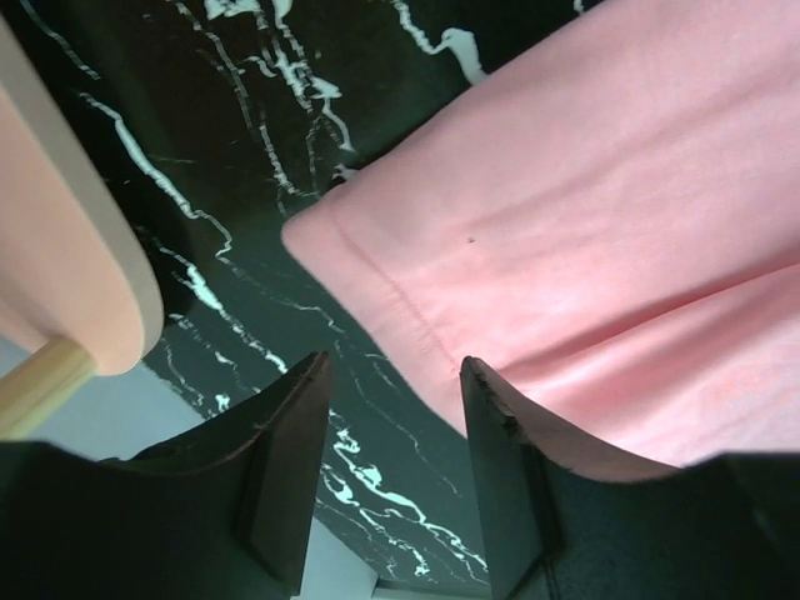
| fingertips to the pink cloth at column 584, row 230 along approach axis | 39 millimeters |
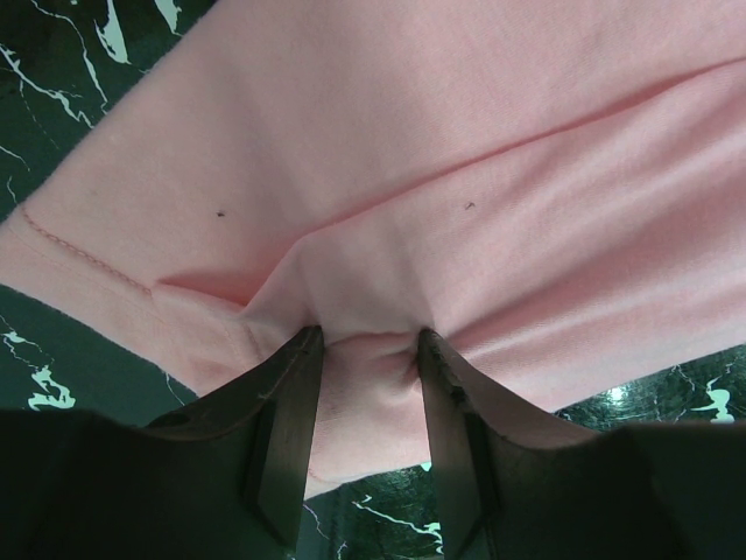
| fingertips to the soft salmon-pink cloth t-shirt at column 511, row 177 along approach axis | 13 millimeters |
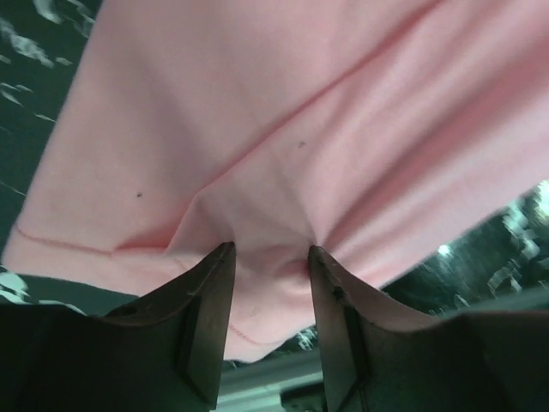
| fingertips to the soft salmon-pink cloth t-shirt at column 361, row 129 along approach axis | 18 millimeters |
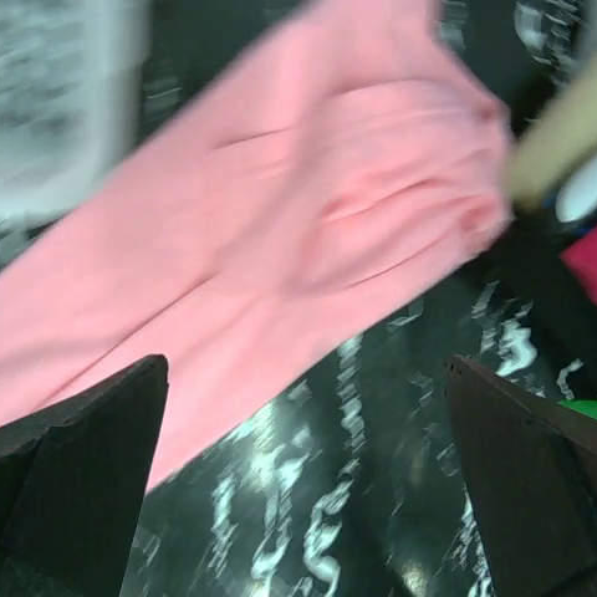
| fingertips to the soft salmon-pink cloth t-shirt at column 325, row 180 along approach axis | 168 millimeters |
